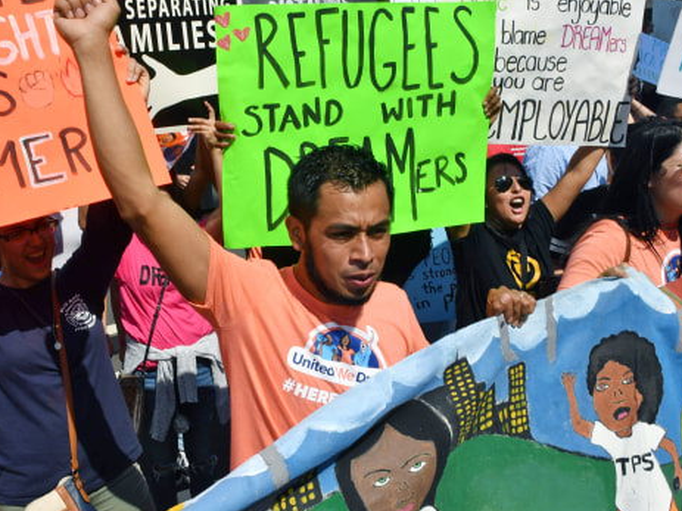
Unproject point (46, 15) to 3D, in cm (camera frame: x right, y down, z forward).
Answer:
(-87, -71, 221)

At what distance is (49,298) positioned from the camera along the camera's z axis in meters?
2.41

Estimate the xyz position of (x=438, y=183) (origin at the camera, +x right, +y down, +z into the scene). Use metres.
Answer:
(0.34, -0.25, 2.77)

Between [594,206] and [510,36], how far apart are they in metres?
1.01

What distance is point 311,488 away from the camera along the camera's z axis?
1579mm

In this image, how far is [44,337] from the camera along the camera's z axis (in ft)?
7.75

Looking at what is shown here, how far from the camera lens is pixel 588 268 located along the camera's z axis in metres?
2.65

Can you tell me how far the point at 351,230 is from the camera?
1976 millimetres

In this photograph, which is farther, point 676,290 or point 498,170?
point 498,170

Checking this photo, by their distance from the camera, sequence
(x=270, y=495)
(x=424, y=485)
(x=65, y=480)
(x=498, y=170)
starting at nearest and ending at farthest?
(x=270, y=495), (x=424, y=485), (x=65, y=480), (x=498, y=170)

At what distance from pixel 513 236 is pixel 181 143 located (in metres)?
2.48

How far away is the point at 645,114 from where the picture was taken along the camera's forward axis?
19.1 ft

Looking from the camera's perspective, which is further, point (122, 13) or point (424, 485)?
point (122, 13)

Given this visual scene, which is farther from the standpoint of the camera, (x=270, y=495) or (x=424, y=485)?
(x=424, y=485)

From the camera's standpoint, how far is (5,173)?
208 cm

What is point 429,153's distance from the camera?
2.76 meters

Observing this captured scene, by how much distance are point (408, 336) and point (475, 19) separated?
1320 millimetres

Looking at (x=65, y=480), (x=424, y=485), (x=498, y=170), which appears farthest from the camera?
(x=498, y=170)

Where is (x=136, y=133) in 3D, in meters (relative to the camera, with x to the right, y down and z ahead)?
(-0.50, -0.30, 1.83)

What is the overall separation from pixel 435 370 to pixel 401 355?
29 centimetres

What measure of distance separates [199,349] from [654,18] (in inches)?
384

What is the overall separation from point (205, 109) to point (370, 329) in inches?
55.7

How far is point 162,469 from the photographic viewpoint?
12.5 ft
